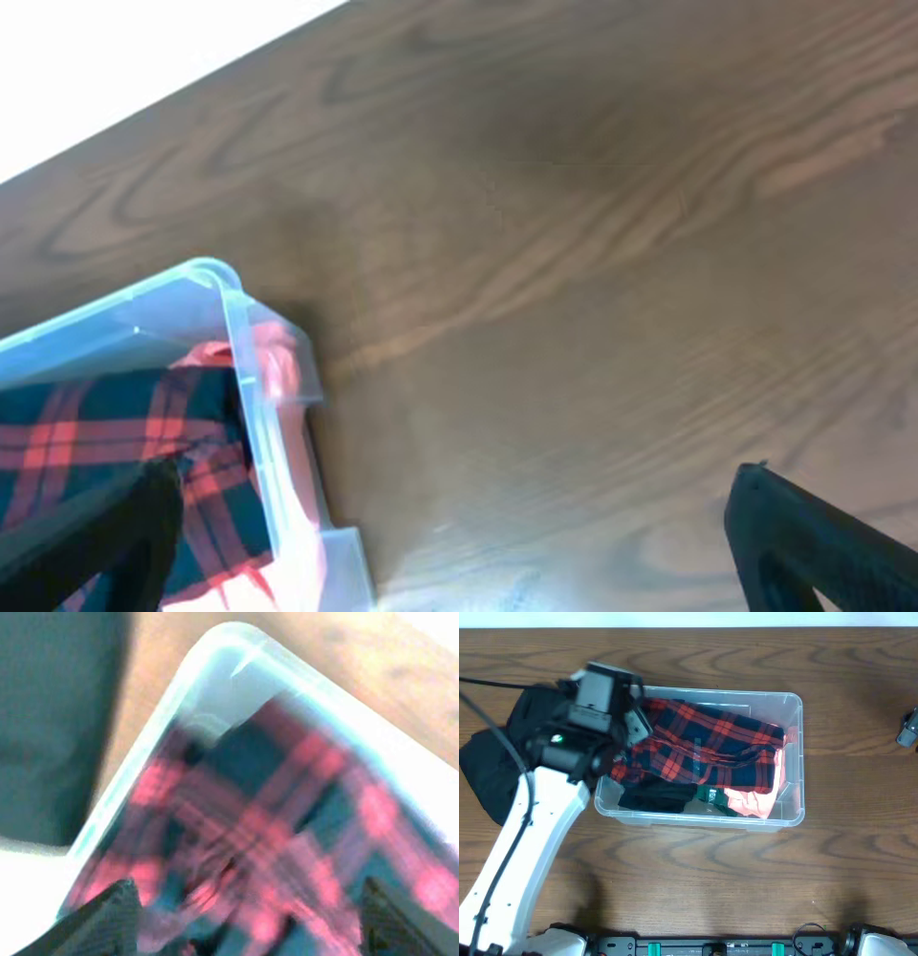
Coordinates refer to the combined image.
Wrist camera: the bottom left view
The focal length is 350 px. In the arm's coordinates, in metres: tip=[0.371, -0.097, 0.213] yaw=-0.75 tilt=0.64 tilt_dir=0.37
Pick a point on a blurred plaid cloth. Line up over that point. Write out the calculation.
Blurred plaid cloth: at (325, 825)
Going straight down, the gripper lands at: (177, 850)
Error right in the picture ~ 0.090 m
Error up in the picture ~ 0.015 m
Picture right, in the arm's axes = (cos(yaw), sin(yaw)) = (cos(-0.75), sin(-0.75)) = (0.732, -0.682)
Picture up, in the arm's axes = (-sin(yaw), cos(yaw)) = (0.682, 0.732)
Move = error right * picture right + error up * picture up = 0.090 * (0.732, -0.682) + 0.015 * (0.682, 0.732) = (0.076, -0.050) m
New position = tip + move = (0.371, -0.097) + (0.076, -0.050) = (0.447, -0.147) m
Distance to move = sqrt(0.076**2 + (-0.050)**2) = 0.091 m
Already lined up (within 0.02 m)? 0.091 >= 0.02, so no
